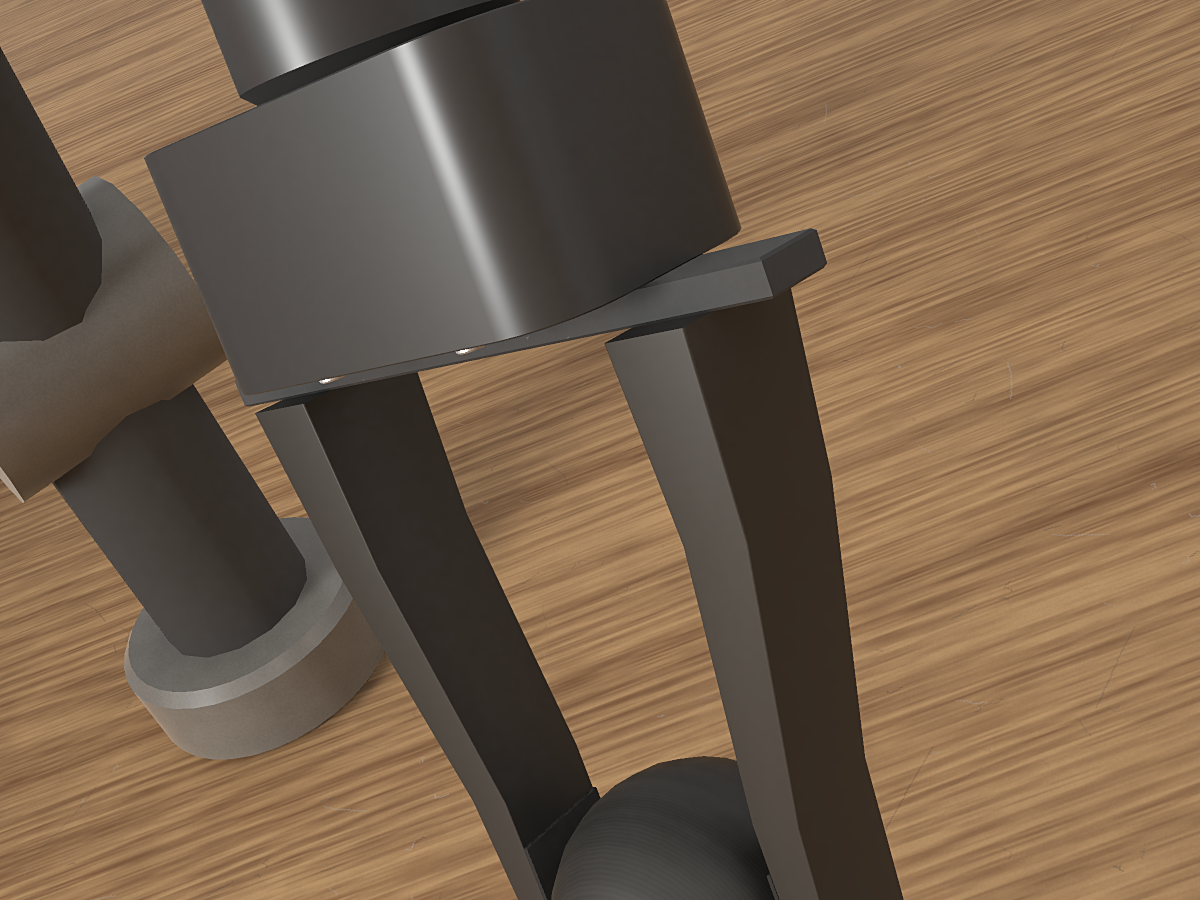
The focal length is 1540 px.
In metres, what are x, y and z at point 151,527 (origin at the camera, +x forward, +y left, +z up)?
(0.497, 0.145, -0.025)

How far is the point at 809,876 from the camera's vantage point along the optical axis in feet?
0.81

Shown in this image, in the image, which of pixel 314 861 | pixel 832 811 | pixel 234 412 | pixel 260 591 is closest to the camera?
pixel 832 811

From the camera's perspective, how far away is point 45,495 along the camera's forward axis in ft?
2.42

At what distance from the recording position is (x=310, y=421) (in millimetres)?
275

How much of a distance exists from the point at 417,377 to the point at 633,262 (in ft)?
0.28

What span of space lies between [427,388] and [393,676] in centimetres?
18.0

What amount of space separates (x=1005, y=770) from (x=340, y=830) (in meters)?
0.21

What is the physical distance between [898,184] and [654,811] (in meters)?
0.47

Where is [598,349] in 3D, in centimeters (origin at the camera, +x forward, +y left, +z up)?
(66.5, 0.1, 4.3)

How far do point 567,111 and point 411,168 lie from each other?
2.3 centimetres

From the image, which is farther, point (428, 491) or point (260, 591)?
point (260, 591)

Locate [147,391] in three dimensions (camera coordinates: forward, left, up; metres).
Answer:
(0.475, 0.139, 0.018)

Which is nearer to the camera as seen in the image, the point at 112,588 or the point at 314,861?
the point at 314,861

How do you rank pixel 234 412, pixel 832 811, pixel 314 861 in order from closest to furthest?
pixel 832 811, pixel 314 861, pixel 234 412

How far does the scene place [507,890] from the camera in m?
0.45

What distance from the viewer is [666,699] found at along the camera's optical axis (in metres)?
0.49

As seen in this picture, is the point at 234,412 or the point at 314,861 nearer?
the point at 314,861

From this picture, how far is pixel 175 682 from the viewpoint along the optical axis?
0.53 m

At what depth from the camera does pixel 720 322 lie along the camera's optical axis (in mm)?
220

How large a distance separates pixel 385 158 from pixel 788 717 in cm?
10.3

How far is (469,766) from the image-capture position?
0.955 feet

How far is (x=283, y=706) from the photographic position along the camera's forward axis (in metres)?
0.52
